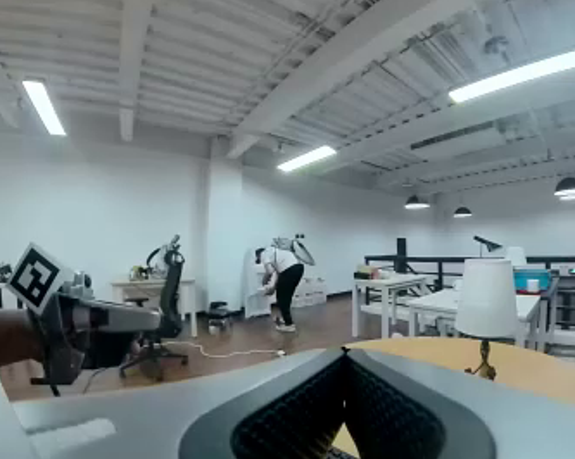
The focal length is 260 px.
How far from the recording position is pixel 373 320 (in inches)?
152.72

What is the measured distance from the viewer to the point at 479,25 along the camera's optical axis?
1.492 m

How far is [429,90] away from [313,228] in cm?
357.9

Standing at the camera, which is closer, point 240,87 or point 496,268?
point 496,268

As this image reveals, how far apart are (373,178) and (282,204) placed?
227.9 centimetres

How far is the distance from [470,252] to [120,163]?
689.8cm

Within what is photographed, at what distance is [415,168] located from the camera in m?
5.075

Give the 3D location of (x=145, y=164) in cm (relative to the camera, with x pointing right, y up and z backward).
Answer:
(-225.3, 98.7, -398.6)

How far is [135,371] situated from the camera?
7.970 ft

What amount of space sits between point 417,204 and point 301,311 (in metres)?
3.153

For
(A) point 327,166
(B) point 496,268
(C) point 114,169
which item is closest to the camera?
(B) point 496,268

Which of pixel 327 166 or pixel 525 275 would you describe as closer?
pixel 525 275

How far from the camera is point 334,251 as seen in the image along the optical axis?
577.9cm

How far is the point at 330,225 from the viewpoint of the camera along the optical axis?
5770 mm

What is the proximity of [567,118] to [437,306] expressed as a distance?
356.5 centimetres

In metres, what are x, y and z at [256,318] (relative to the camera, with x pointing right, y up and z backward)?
(-0.558, -1.504, -4.413)

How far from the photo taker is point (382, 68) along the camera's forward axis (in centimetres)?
240.1

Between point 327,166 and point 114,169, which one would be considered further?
point 327,166

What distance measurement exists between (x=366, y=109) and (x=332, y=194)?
2.695 metres

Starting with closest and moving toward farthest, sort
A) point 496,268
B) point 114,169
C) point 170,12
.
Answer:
1. point 496,268
2. point 170,12
3. point 114,169

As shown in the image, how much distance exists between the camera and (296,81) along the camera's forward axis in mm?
2533

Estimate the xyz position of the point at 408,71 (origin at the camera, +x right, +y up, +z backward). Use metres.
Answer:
(1.246, 1.752, -2.366)

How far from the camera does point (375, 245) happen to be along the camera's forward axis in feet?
18.770
